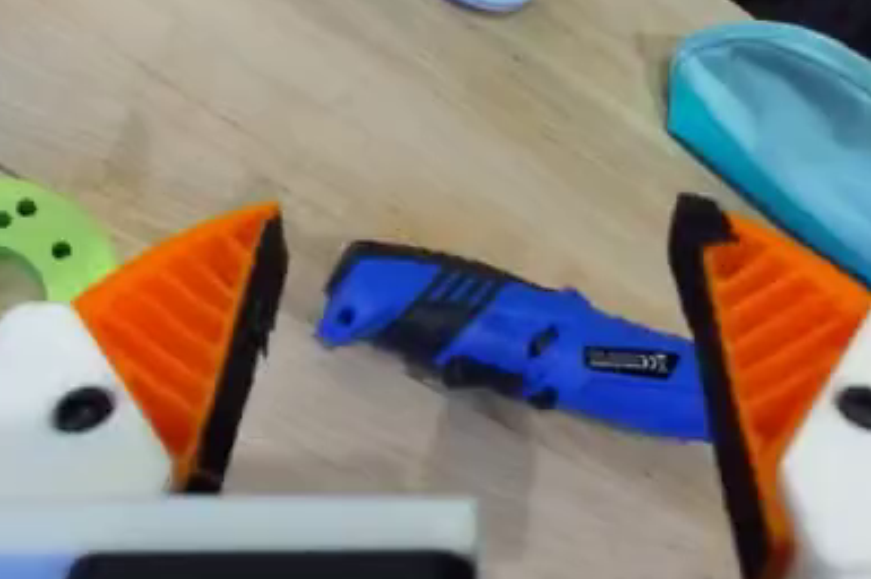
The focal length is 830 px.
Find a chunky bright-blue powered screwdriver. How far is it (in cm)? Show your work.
Position in the image: (507, 335)
Edges: (509, 394), (536, 285)
Apparent span = √((536 − 509)² + (394 − 285)²) = 112 px
Actual span ≈ 4.7 cm
Depth = focal length × actual span ÷ apparent span = 830 × 4.7 ÷ 112 = 34.8 cm
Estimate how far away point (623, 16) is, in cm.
48.0
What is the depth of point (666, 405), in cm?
35.7
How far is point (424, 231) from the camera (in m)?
0.376
